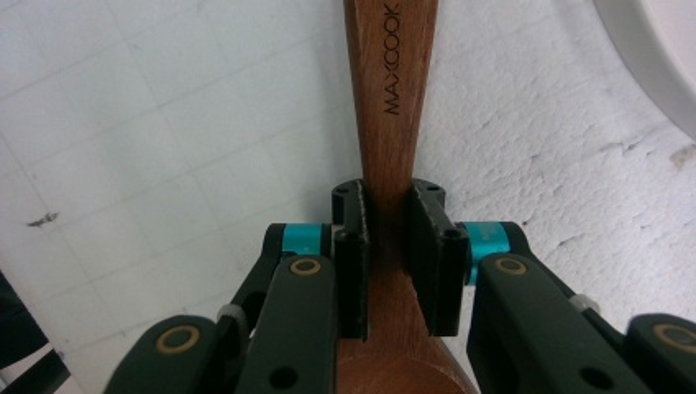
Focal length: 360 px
The picture puts the handle at (389, 84) at a depth of 78 mm.
The picture puts the spot at (207, 145) at a depth of 102 mm.
The picture puts the spot at (494, 271) at a depth of 65 mm.
The picture puts the spot at (36, 145) at a depth of 104 mm.
The picture puts the spot at (637, 274) at a depth of 107 mm.
